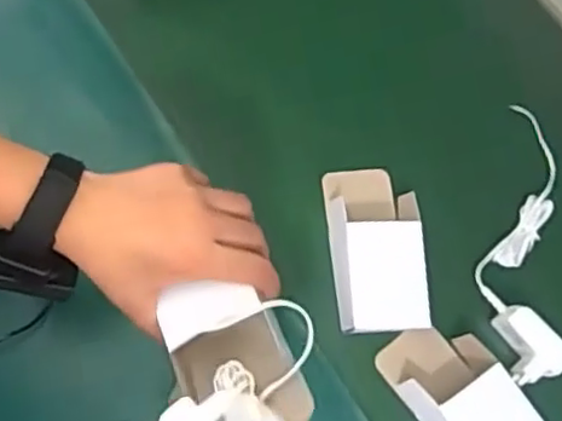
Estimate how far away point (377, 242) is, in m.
0.622
